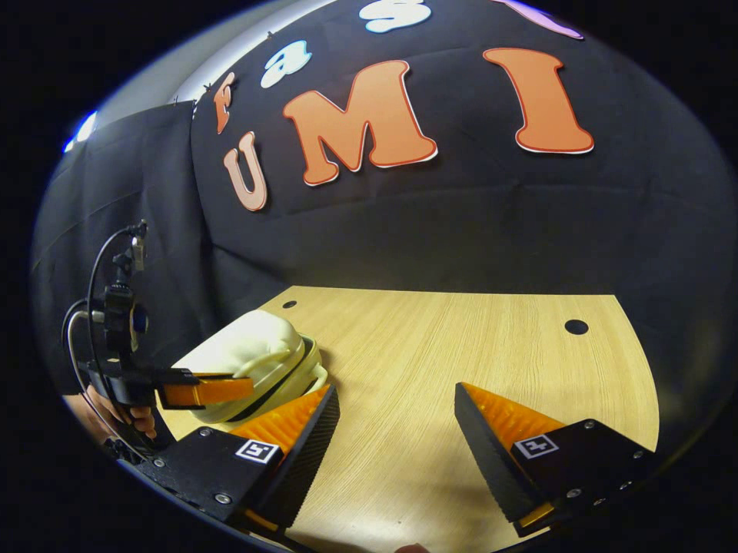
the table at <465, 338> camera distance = 45.5cm
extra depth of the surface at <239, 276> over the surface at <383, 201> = 45.7cm
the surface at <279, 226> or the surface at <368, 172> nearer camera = the surface at <368, 172>
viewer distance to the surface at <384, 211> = 55.2cm
